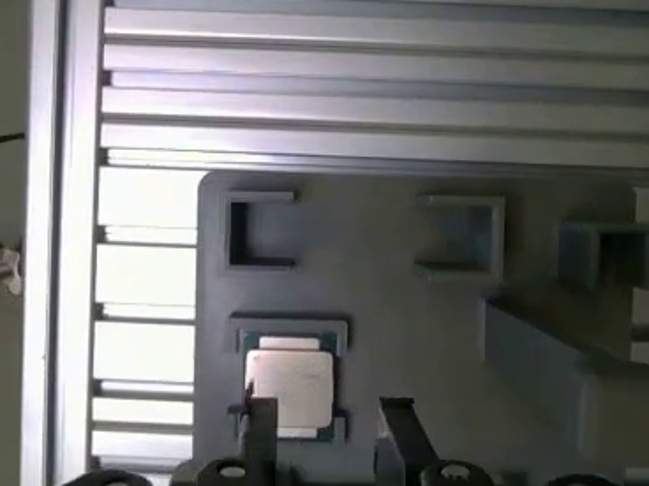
Q: Determine whether pixel (332, 129) is located at a distance greater than 50 cm from the camera.
A: nope
Q: Range to pixel (441, 192), in cm?
A: 34.9
Q: Depth to pixel (461, 407), please. Measure in cm.
A: 35.8
